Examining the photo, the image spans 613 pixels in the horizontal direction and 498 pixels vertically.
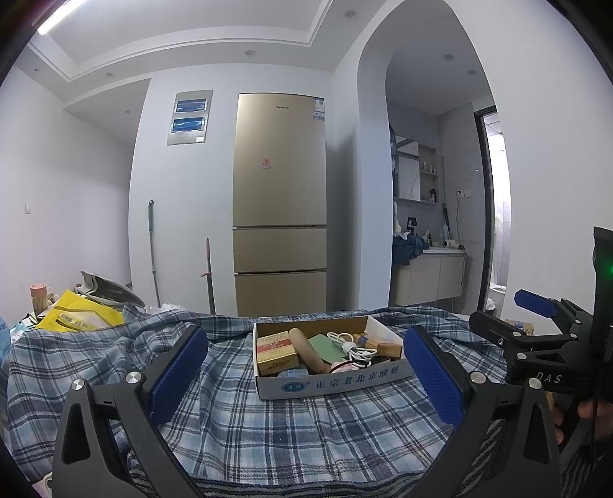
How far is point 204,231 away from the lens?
1.63 meters

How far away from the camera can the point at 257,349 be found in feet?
1.09

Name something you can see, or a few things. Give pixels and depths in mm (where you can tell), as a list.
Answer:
- gold fridge [280,207]: 1247 mm
- blue plaid cloth [268,429]: 213 mm
- yellow bag [77,318]
- shallow cardboard box [337,381]: 277 mm

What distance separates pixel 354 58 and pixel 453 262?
1.79 m

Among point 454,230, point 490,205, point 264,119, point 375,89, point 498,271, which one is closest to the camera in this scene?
point 264,119

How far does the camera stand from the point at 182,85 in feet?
4.59

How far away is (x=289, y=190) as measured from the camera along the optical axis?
124.8cm

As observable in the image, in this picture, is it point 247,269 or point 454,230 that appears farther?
point 454,230

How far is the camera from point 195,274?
1.64 meters

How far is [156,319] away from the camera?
0.39 metres

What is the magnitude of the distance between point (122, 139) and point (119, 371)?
3.94m

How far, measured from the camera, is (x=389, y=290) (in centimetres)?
168.4

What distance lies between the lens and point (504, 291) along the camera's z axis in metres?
1.84

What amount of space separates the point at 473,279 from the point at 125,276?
4375 millimetres

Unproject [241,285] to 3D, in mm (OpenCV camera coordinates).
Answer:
(-353, 149, 1249)

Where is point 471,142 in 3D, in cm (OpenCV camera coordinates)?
(156.6, -110.6, 162.6)

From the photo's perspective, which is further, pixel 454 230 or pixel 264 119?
pixel 454 230

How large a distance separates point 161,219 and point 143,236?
0.678ft
